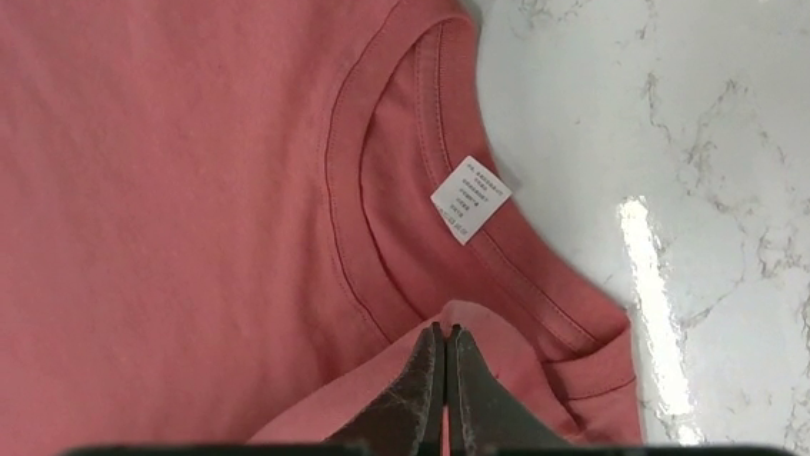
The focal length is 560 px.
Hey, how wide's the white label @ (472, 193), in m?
0.030m
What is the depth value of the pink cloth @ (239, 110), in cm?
27.1cm
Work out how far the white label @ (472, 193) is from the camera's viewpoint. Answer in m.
0.250m
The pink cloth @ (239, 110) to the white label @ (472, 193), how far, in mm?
123mm
